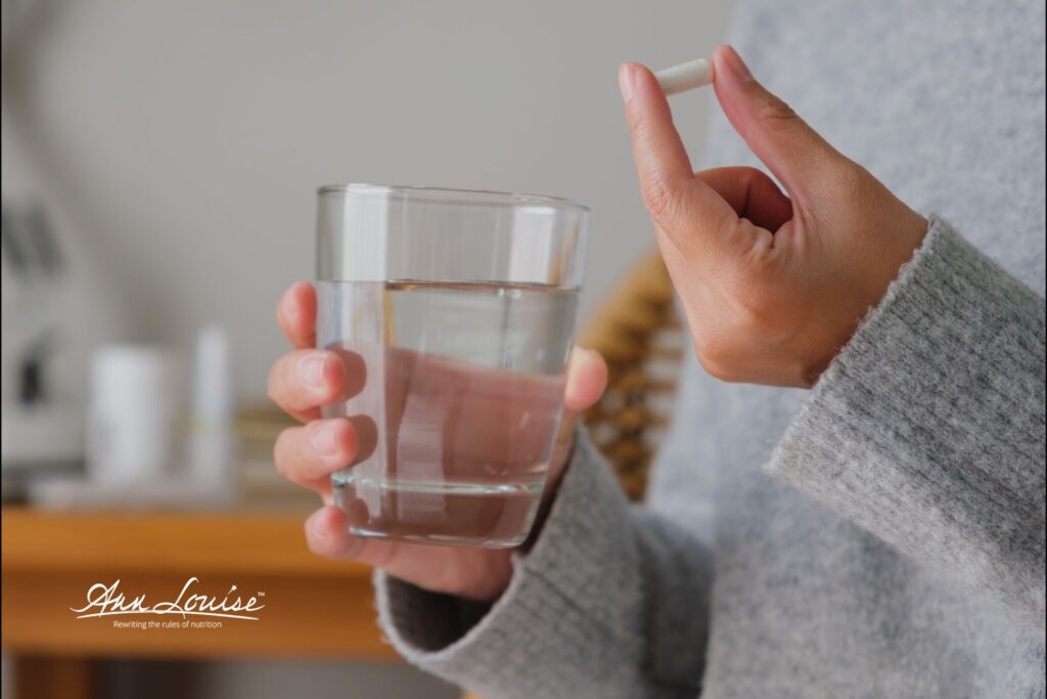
Q1. what's the real distance the clear glass of water at (448, 354) to the spot at pixel (337, 10)
A: 0.44 metres B: 0.20 metres C: 0.09 metres D: 0.96 metres
A1. D: 0.96 metres

Q2. Determine whether the clear glass of water at (448, 354) or the blurred white container at (212, 408) is closer to the camera.
A: the blurred white container B: the clear glass of water
A2. B: the clear glass of water

Q3. Which one's further back, the spot at pixel (337, 10) or the spot at pixel (459, 392)?
A: the spot at pixel (459, 392) B: the spot at pixel (337, 10)
A3. B: the spot at pixel (337, 10)

Q4. Depth reading at the spot at pixel (427, 66)?
A: 0.72 metres B: 1.42 metres C: 2.79 metres D: 5.49 metres
A4. B: 1.42 metres

